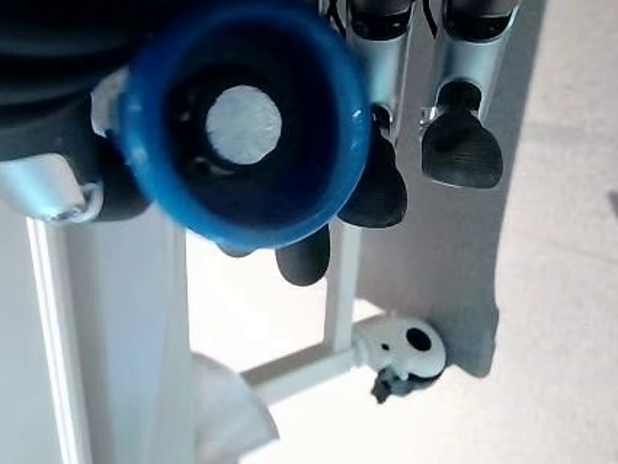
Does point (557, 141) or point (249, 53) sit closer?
point (249, 53)

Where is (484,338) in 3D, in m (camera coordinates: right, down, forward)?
(0.243, 0.147, 0.629)

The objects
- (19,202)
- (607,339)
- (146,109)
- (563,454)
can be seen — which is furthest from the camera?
(563,454)

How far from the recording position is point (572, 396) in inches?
21.42

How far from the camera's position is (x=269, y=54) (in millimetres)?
68

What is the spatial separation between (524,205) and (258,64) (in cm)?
56.1

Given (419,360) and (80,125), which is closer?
(80,125)

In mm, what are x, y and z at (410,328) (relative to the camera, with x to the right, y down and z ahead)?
(152, 144, 682)

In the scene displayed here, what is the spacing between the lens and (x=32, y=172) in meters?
0.067

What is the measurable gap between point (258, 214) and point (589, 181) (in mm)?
531

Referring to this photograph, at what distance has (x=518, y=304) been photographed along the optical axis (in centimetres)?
58.3

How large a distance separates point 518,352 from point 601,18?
399 mm

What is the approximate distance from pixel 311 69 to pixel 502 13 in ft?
0.238

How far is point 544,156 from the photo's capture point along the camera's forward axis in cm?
53.2

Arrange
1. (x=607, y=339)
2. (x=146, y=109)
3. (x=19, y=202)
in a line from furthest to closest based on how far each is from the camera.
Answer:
(x=607, y=339)
(x=19, y=202)
(x=146, y=109)

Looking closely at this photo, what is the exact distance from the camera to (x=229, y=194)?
7.2 centimetres

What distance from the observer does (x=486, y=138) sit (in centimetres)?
12.6

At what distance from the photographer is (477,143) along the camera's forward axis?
0.124m

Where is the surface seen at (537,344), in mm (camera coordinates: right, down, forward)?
(286, 140, 571)

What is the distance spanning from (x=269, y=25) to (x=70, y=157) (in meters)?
0.035

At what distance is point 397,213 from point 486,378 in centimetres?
59.8

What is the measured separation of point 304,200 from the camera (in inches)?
2.90

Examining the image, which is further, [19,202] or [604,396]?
[604,396]
